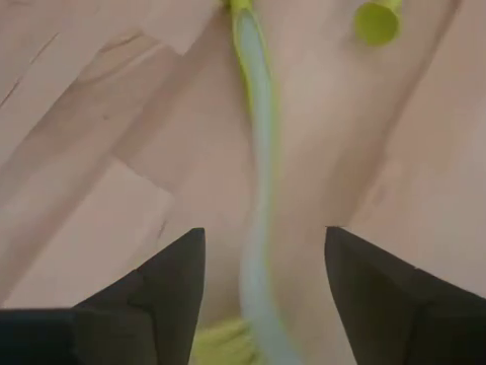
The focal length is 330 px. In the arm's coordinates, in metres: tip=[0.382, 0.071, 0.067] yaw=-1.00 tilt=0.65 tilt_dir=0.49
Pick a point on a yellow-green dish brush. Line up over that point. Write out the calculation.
Yellow-green dish brush: at (247, 341)
Where the gripper would land: (247, 256)
Gap right in the picture ≈ -0.002 m
Gap up in the picture ≈ -0.039 m
Picture right, in the arm's axes = (cos(yaw), sin(yaw)) = (cos(-1.00), sin(-1.00)) = (0.540, -0.841)
Picture up, in the arm's axes = (-sin(yaw), cos(yaw)) = (0.841, 0.540)
Move = gap right × picture right + gap up × picture up = -0.002 × (0.540, -0.841) + (-0.039) × (0.841, 0.540) = (-0.034, -0.019) m
Target = tip + move = (0.382, 0.071) + (-0.034, -0.019) = (0.348, 0.052) m
Length of the move = √((-0.034)² + (-0.019)²) = 0.039 m
Lined up before the move (within 0.02 m)? 0.039 ≥ 0.02, so no
